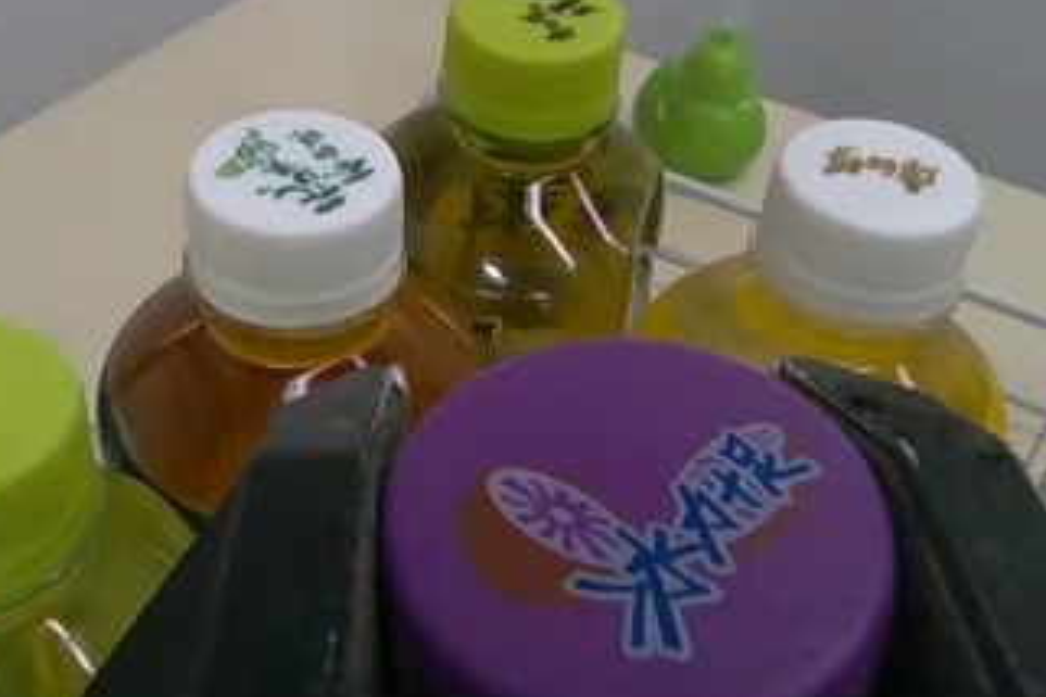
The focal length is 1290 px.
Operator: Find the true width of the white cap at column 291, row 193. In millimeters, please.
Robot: Around 29 millimeters, I'd say.
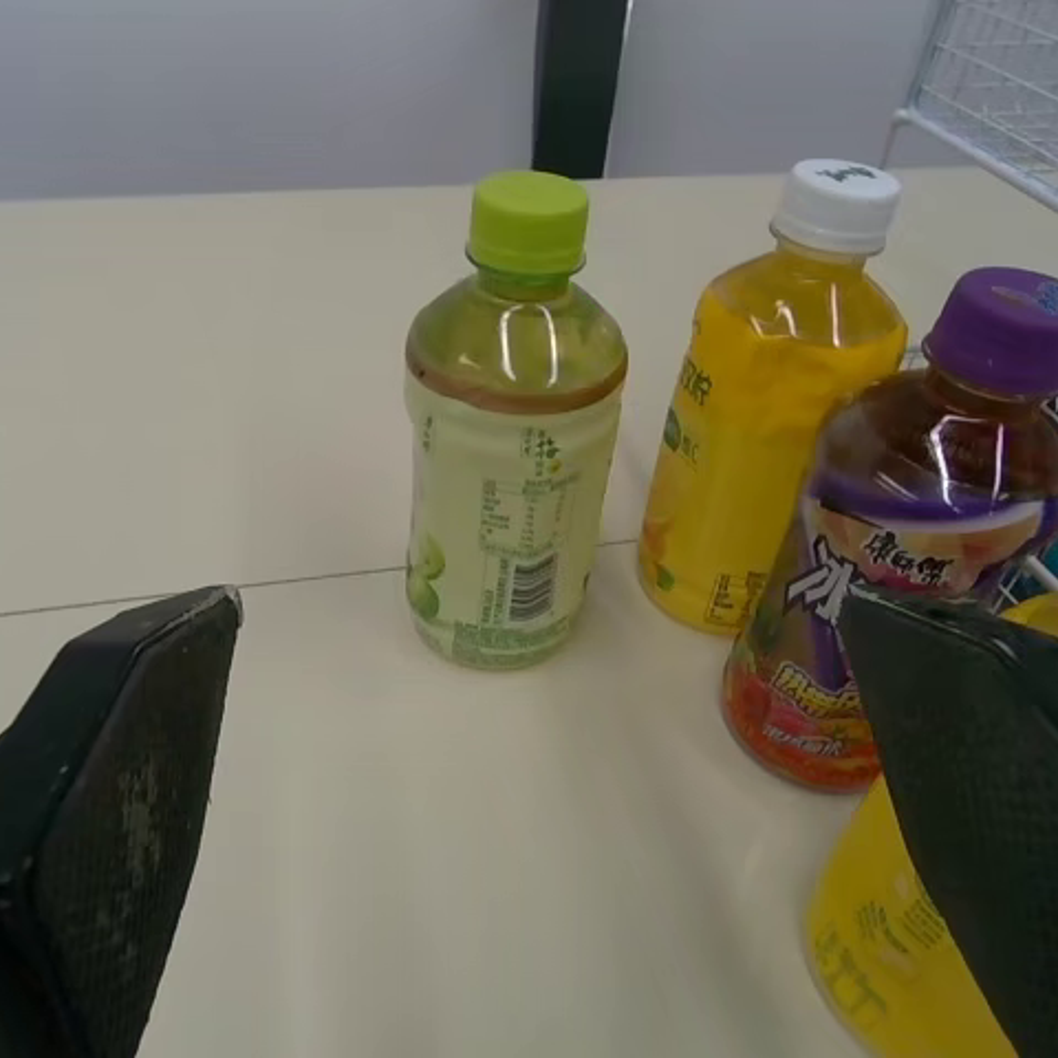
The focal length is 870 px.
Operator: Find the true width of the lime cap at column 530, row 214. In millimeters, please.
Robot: Around 27 millimeters, I'd say.
